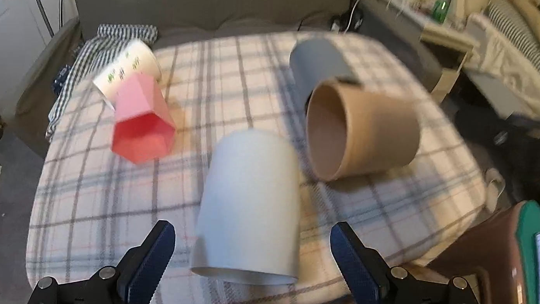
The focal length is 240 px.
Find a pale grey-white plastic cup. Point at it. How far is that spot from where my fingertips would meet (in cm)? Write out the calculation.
Where the fingertips would meet: at (251, 223), depth: about 13.1 cm
Pale grey-white plastic cup: at (248, 206), depth: about 12.1 cm
Ahead = object depth - fingertip depth = 12.1 - 13.1 = -1.0 cm
Right of the fingertips: about -0.1 cm
Down from the fingertips: about -1.2 cm
Distance = sqrt(ahead^2 + right^2 + down^2) = sqrt((-1.0)^2 + (-0.1)^2 + (-1.2)^2) = 1.6 cm
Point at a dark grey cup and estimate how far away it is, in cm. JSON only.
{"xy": [319, 66], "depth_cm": 22.7}
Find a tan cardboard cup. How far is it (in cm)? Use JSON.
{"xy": [361, 132], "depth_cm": 16.1}
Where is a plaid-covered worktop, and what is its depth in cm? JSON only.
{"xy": [357, 218], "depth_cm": 19.8}
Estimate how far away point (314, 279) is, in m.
0.168
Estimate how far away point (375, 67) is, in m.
0.341
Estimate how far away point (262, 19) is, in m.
0.834
